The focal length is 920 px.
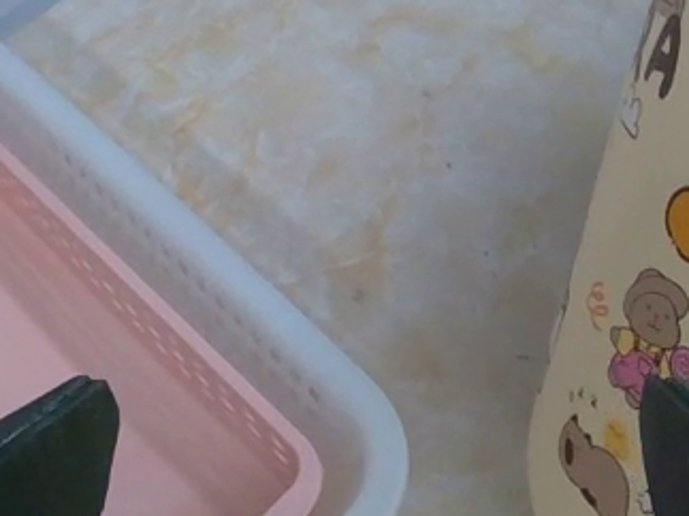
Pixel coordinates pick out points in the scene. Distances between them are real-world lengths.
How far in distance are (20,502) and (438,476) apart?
12.13 inches

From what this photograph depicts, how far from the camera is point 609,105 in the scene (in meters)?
0.488

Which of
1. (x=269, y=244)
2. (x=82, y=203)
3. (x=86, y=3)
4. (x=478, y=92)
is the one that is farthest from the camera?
(x=86, y=3)

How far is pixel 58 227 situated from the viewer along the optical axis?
1.273 ft

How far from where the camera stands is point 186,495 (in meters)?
0.398

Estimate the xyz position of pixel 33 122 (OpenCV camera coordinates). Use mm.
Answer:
(-126, -55, 378)

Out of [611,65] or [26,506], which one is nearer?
[26,506]

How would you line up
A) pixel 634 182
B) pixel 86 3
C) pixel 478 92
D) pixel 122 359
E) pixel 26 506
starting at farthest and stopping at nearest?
pixel 86 3 > pixel 478 92 > pixel 122 359 > pixel 634 182 > pixel 26 506

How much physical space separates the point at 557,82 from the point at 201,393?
25.5 centimetres

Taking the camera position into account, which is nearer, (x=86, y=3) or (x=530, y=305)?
(x=530, y=305)

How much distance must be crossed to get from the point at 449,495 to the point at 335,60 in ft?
0.812

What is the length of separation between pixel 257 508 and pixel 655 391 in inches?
11.14

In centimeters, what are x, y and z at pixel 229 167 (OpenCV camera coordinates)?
(-6.0, -4.7, 48.5)

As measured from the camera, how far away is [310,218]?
1.531 ft

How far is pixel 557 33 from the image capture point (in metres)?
0.512

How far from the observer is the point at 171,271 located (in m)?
0.347

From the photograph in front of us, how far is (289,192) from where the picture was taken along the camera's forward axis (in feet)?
1.558

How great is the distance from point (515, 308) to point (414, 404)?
2.66 inches

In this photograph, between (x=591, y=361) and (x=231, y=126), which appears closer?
(x=591, y=361)

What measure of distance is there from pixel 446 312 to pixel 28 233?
208 mm

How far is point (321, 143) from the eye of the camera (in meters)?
0.488

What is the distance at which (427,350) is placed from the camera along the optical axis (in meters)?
0.429

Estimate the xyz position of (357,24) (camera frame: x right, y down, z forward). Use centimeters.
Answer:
(0.8, -13.2, 52.5)
